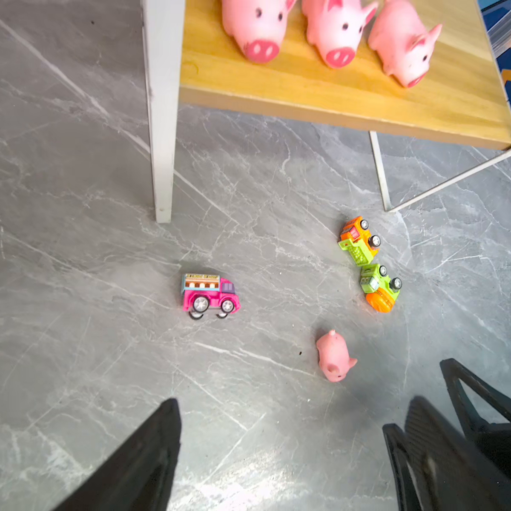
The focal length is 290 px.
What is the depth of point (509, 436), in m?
0.219
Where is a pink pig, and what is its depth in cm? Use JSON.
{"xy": [401, 41], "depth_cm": 17.3}
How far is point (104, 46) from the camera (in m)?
0.277
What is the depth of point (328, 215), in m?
0.348
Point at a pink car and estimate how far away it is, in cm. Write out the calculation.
Location: (208, 291)
Opposite edges: (183, 297), (236, 294)
Size in the image = √((236 − 183)² + (297 − 294)²) = 53 px
True size ≈ 4.4 cm
Depth = focal length × true size / size in the image = 290 × 4.4 / 53 = 24.1 cm
